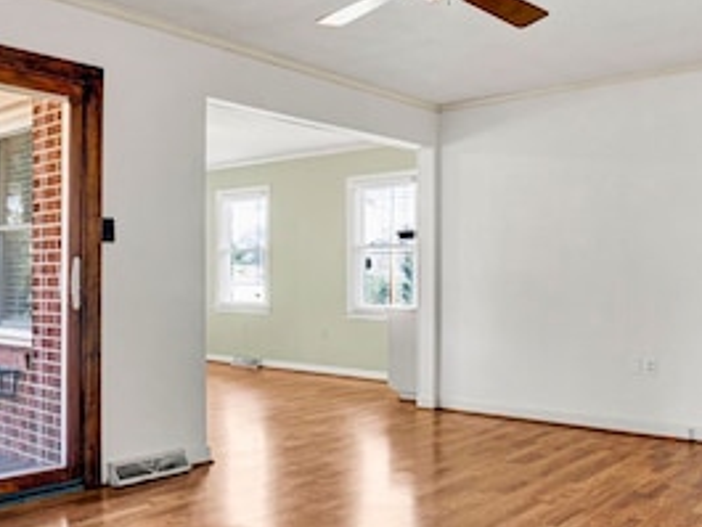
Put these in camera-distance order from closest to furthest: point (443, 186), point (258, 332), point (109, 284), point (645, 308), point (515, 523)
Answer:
point (515, 523) < point (109, 284) < point (645, 308) < point (443, 186) < point (258, 332)

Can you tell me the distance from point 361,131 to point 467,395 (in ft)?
7.48

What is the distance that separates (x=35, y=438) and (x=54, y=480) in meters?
0.24

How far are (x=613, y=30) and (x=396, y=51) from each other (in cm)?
128

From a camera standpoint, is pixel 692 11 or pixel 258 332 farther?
pixel 258 332

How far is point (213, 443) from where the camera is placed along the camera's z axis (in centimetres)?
535

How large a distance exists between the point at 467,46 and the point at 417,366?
297cm

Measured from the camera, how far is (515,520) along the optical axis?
3.61 m

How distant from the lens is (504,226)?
632 centimetres

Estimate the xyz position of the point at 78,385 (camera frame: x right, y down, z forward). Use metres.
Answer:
(-1.42, 0.64, 4.14)

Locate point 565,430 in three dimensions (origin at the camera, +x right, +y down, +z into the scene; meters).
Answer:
(1.53, 1.20, 5.77)

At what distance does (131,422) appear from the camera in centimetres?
434

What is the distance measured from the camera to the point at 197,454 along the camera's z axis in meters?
4.66

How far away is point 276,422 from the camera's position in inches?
241

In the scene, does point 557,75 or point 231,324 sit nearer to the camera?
point 557,75

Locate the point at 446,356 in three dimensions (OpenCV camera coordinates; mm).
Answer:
(779, 771, 6651)

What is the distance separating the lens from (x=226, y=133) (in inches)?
320

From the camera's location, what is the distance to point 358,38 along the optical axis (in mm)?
4814

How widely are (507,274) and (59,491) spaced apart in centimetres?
366

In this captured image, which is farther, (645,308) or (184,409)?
(645,308)

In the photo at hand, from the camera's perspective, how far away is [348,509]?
12.4ft

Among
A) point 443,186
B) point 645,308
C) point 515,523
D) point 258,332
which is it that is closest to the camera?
point 515,523

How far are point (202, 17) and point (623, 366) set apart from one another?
3640 mm
